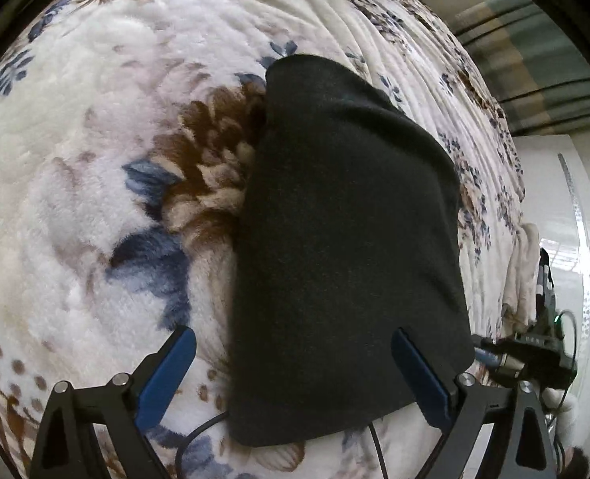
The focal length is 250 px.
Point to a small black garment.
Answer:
[346,241]

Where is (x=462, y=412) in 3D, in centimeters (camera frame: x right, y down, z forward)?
(4.9, 4.8, 4.4)

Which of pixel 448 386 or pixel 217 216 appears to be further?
pixel 217 216

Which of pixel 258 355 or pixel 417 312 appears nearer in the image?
pixel 258 355

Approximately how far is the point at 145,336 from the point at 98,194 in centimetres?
8.5

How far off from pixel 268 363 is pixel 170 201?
107 millimetres

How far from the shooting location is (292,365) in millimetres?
122

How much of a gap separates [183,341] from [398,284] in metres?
0.137

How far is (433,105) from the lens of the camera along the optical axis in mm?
331

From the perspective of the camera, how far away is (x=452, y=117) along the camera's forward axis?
0.370 metres

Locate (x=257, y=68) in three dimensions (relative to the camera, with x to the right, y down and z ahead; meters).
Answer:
(-0.031, -0.145, 0.170)

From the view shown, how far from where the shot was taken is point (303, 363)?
12.3 cm

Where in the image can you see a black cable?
(188,437)

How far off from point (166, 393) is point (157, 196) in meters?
0.103

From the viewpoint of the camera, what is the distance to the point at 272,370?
121 mm

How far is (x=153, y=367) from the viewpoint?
0.069 metres

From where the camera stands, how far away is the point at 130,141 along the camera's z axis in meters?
0.117

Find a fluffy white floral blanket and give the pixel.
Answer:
(91, 185)

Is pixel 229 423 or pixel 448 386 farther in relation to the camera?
pixel 229 423

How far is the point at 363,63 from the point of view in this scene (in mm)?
245
